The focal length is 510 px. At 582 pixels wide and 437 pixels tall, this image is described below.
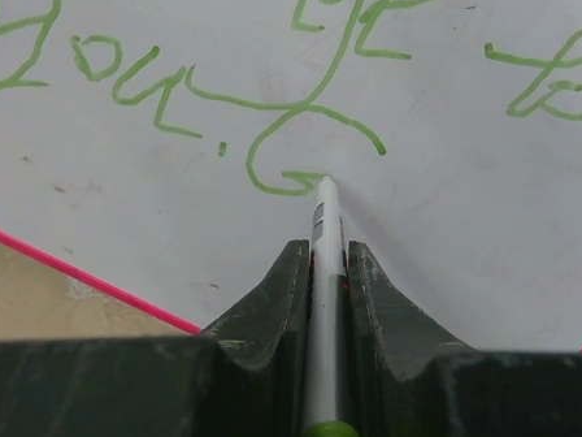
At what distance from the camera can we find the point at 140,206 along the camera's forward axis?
0.232 meters

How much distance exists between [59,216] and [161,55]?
3.85 inches

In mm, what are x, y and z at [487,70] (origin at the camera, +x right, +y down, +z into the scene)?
(69, -51, 171)

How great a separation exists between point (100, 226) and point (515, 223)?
18.2cm

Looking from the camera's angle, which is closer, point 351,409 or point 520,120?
point 351,409

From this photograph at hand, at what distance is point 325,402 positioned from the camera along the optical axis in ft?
0.289

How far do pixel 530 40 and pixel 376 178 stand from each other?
0.075 m

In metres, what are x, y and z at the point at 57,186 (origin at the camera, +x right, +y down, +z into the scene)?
(-0.103, -0.014, 0.235)

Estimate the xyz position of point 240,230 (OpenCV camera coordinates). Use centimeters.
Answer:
(-2.2, 0.5, 22.9)

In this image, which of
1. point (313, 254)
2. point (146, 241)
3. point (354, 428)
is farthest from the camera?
point (146, 241)

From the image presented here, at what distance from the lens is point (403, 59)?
174 mm

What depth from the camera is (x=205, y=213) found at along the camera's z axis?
0.228 metres

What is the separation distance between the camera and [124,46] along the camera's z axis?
193 millimetres

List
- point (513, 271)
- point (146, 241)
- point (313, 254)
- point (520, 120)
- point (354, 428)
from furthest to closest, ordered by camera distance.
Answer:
point (146, 241) > point (513, 271) > point (520, 120) > point (313, 254) > point (354, 428)

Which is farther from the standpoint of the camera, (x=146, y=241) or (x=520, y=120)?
(x=146, y=241)

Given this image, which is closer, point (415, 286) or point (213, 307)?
point (415, 286)

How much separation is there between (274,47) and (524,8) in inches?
3.38

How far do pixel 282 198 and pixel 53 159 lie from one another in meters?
0.101

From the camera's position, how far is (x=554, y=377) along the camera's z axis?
0.033 meters

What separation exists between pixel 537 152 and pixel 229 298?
0.151 meters

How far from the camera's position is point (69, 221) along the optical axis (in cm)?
24.4

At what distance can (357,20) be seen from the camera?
0.559ft

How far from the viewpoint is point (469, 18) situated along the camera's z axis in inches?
6.41
